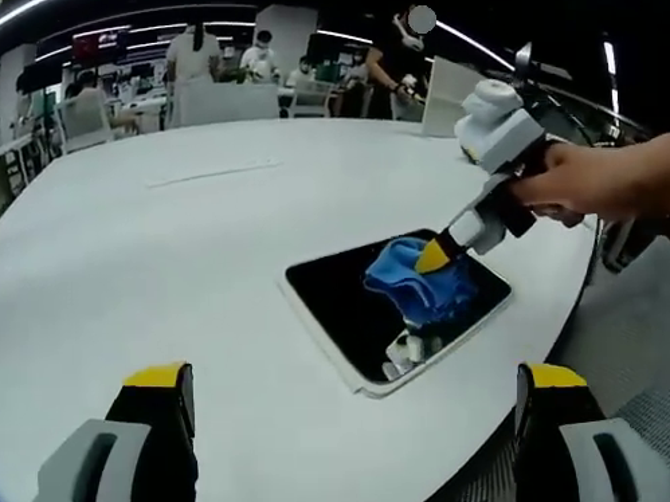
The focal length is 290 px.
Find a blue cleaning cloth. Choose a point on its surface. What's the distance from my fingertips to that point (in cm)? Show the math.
Where the fingertips would meet: at (345, 362), depth ≈ 12.4 cm
Blue cleaning cloth: at (430, 297), depth ≈ 27.2 cm
Forward = object depth - fingertip depth = 27.2 - 12.4 = 14.8 cm
Right of the fingertips ≈ 8.1 cm
Down from the fingertips ≈ -0.7 cm
Distance = √(forward² + right² + down²) = √(14.8² + 8.1² + (-0.7)²) = 16.9 cm
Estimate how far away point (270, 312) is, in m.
0.26
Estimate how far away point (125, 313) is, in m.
0.21
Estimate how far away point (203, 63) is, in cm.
169.6
